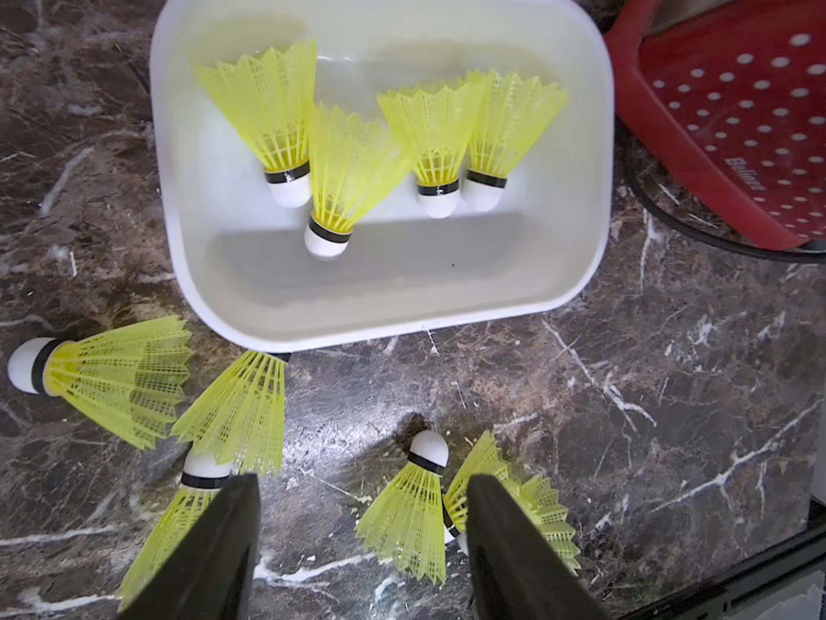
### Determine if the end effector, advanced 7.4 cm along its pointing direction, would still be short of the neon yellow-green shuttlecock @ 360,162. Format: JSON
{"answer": true}

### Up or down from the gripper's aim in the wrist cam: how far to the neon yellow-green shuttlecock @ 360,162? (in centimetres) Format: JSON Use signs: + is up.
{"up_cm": 4.5}

